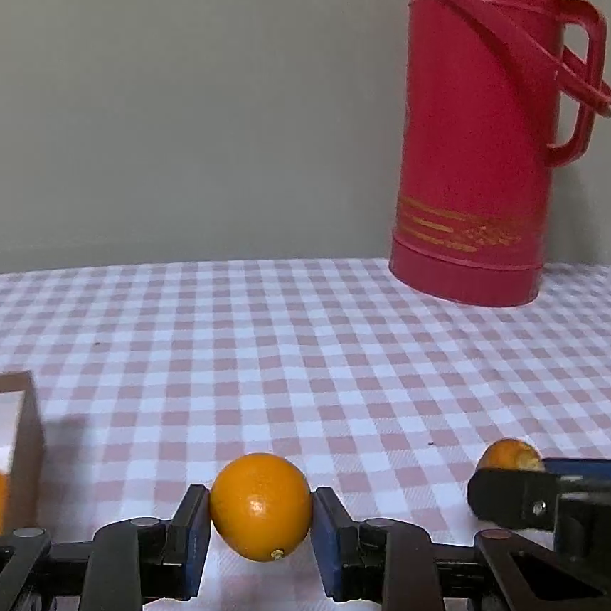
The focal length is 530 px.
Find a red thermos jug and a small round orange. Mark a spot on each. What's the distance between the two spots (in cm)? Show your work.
Red thermos jug: pixel (493, 67), depth ≈ 33.7 cm
Small round orange: pixel (259, 497), depth ≈ 14.0 cm
Offset across the image ≈ 32.4 cm
Depth offset = 33.7 − 14.0 = 19.7 cm
Distance = √(offset across the image² + depth offset²) = √(32.4² + 19.7²) = 37.9 cm
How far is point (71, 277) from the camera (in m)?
0.486
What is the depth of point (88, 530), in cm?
22.2
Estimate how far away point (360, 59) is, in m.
0.459
